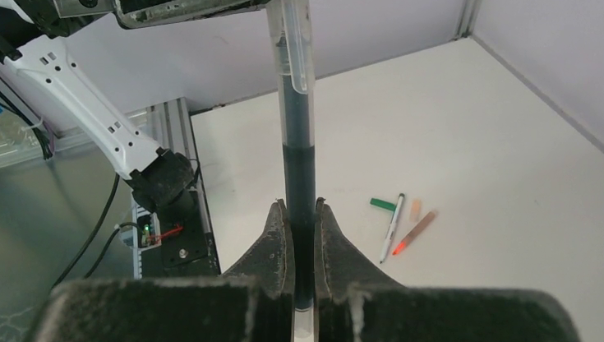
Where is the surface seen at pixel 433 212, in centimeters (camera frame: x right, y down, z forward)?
(22.0, 6.9, 58.6)

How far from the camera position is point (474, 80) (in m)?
0.78

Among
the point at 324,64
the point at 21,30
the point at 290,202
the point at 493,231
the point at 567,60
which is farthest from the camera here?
the point at 324,64

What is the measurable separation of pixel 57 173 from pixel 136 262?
0.30 m

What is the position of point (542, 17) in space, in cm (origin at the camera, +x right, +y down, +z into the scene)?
(48.7, -31.0, 69.5)

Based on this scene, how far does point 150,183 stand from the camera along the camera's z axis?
1.649ft

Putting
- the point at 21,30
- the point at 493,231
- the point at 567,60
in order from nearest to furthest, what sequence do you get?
the point at 21,30 → the point at 493,231 → the point at 567,60

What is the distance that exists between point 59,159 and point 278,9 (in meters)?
0.82

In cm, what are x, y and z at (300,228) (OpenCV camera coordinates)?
(0.0, 1.8, 11.3)

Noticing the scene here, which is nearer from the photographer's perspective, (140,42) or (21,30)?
(21,30)

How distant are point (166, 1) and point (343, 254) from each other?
0.10 m

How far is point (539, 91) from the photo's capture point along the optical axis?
744mm

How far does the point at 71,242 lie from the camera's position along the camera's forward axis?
0.62 metres

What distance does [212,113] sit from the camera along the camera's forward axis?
78.8 cm

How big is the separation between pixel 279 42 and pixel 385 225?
1.715ft

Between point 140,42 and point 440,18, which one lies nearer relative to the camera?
point 140,42

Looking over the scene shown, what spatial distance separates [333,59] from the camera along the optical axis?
2.840 ft

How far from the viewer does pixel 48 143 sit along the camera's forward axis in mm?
749

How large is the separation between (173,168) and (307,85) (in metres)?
0.47

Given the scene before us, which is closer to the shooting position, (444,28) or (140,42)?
(140,42)

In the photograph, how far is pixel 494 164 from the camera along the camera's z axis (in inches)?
25.06

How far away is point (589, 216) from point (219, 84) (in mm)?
761

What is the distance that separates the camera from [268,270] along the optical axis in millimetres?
80
